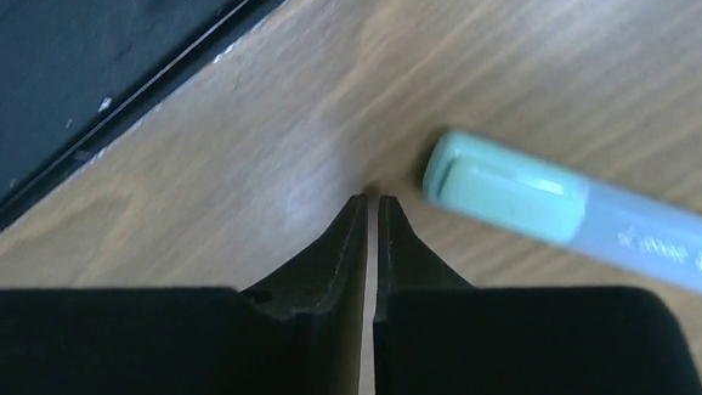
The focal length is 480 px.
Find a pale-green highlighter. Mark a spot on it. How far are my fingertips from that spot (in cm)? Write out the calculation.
Where the fingertips would meet: pixel (372, 206), depth ~ 14.9 cm
Pale-green highlighter: pixel (578, 214), depth ~ 13.8 cm
Forward = object depth - fingertip depth = 13.8 - 14.9 = -1.1 cm
Right of the fingertips ~ 6.0 cm
Down from the fingertips ~ 0.1 cm
Distance = sqrt(forward**2 + right**2 + down**2) = sqrt((-1.1)**2 + 6.0**2 + 0.1**2) = 6.1 cm
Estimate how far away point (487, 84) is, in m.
0.142
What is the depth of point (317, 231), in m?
0.161
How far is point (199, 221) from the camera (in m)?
0.163
